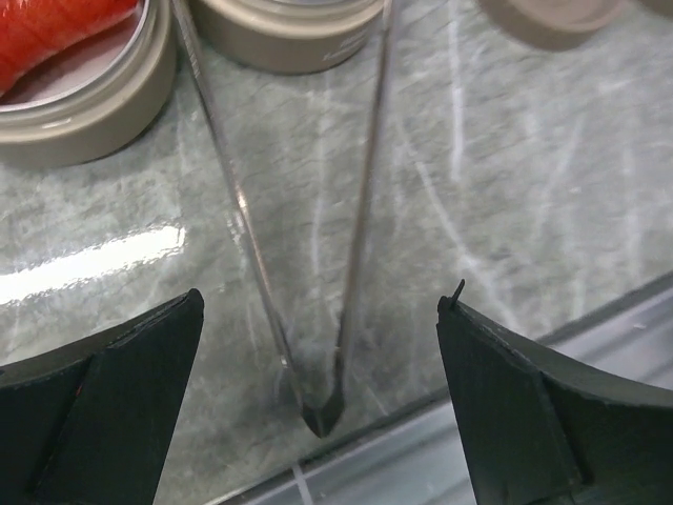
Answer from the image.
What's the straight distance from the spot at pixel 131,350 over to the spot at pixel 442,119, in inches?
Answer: 8.1 inches.
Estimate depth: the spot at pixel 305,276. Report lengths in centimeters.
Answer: 21.0 centimeters.
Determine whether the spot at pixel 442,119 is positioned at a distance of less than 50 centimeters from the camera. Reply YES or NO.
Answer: YES.
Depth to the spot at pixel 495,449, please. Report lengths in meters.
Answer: 0.095 meters.
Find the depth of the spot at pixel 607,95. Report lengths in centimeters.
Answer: 27.2 centimeters.
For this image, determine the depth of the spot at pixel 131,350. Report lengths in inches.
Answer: 3.9 inches.
